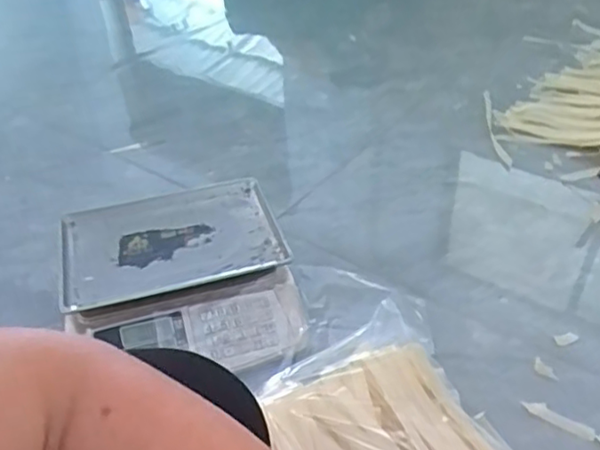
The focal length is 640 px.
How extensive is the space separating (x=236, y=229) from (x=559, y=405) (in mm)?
551

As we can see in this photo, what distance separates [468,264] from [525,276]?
95 mm

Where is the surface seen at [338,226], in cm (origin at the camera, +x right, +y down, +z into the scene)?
(7.2, 0.3, 120.1)

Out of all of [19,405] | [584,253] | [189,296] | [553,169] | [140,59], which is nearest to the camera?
[19,405]

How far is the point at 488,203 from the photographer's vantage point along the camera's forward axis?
120.2 centimetres

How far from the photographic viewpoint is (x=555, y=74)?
165.8 cm

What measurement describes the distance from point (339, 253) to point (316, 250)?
0.040 metres

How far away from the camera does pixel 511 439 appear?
2.693ft

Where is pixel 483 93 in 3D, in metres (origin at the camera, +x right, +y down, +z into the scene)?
(0.455, -0.327, 1.581)

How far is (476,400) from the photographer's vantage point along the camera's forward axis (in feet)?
2.858

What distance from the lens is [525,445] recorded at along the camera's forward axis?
0.816m

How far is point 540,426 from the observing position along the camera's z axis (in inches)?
33.11

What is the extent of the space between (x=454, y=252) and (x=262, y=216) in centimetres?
34.1

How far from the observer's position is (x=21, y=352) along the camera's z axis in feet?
0.856

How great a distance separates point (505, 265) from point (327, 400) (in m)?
0.513

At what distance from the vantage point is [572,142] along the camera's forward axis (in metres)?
1.361

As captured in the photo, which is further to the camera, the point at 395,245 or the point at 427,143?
the point at 427,143

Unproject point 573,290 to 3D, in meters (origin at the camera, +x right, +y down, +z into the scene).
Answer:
(0.443, 0.106, 1.024)

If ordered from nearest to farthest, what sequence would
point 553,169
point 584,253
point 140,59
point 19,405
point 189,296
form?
point 19,405 < point 189,296 < point 584,253 < point 553,169 < point 140,59

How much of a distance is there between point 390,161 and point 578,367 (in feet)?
1.999

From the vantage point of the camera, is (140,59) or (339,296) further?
(140,59)

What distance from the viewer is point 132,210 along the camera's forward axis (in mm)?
1108

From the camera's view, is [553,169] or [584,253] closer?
[584,253]
